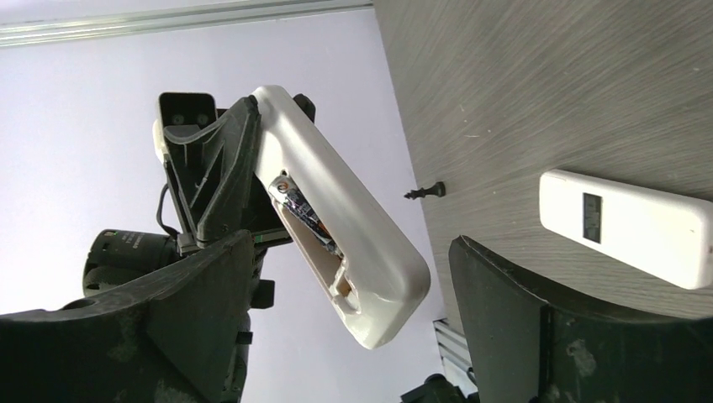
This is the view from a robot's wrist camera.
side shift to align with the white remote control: 18.6cm to the right
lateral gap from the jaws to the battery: 3.0cm to the left
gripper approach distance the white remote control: 5.5cm
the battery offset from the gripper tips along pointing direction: 2.4cm
